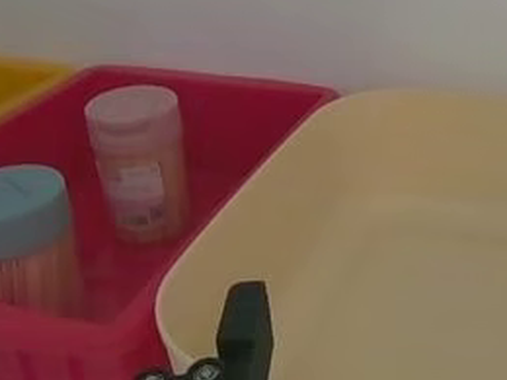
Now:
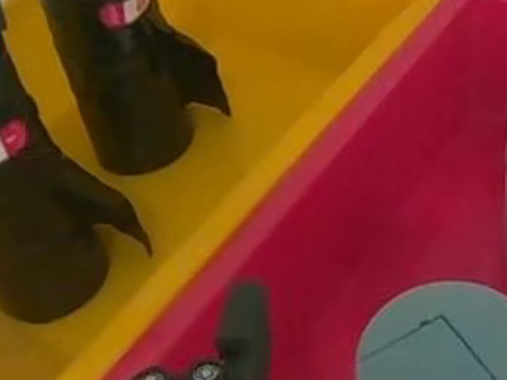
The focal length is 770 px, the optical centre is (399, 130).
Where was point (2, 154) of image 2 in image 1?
out of view
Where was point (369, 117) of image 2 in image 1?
[3, 126]
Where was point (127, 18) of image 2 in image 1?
out of view
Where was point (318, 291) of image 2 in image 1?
out of view
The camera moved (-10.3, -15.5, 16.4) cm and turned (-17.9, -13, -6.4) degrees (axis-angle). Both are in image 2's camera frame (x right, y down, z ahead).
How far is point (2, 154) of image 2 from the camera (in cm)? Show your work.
Same point in image 1: out of view, so can't triangulate
Estimated depth ≈ 24.3 cm
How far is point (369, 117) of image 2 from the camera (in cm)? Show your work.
Same point in image 1: (3, 126)
Lens distortion: small
Without the rotation = (3, 126) rotated by (17.9, 13, 6.4) degrees = (205, -147)
Disparity in y = -147 - 117 = -264 px
Pixels from centre = -147 - 130 = -277 px
Depth = (focal length * move down - pixels from centre * move ahead) / disparity = (770 * (-15.5) - (-277) * 16.4) / (-264) = (-11935 - (-4542.8)) / (-264) = -7392.2 / (-264) = 28.0 cm
